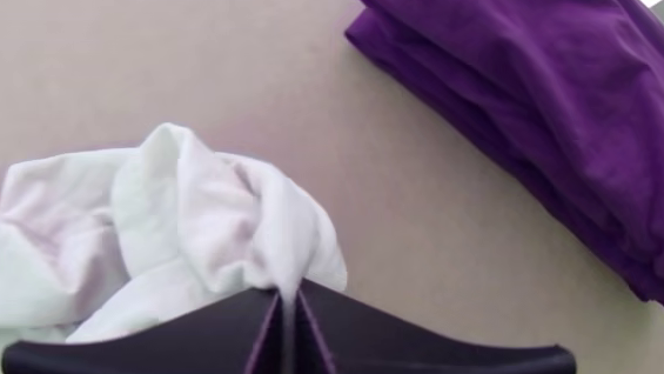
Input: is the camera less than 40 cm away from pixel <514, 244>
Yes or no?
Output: Yes
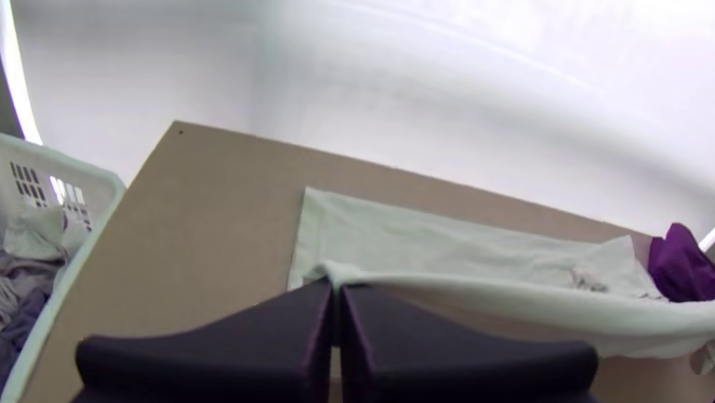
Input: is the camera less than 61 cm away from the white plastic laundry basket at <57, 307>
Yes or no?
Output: Yes
